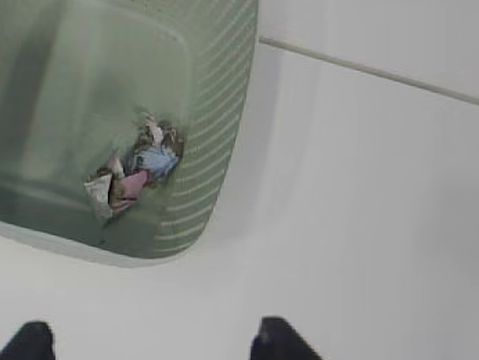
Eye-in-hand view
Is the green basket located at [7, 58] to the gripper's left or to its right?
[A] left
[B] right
A
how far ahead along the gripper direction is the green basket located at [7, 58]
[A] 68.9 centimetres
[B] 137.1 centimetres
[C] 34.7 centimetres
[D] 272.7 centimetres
C
